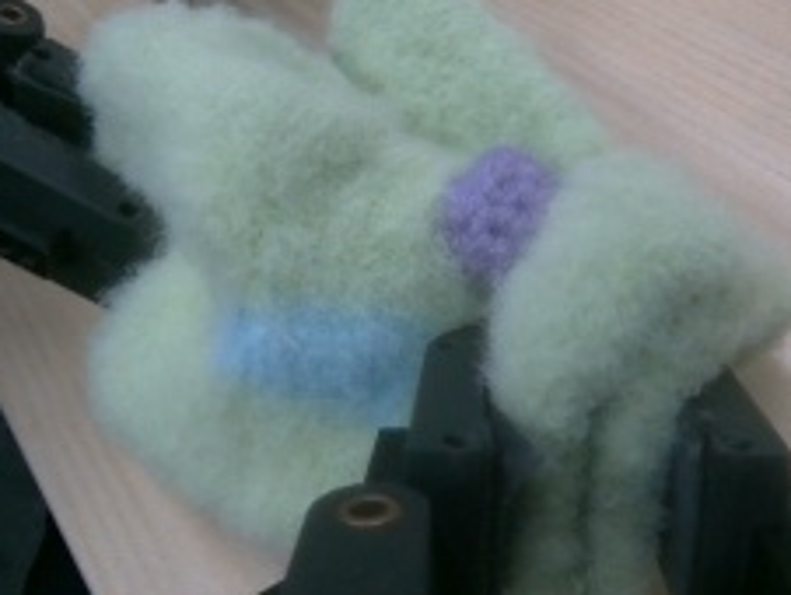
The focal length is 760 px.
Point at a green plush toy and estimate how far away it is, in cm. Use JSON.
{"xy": [393, 187], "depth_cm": 8.7}
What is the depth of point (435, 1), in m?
0.096
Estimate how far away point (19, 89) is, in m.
0.126
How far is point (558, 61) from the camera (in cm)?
15.8
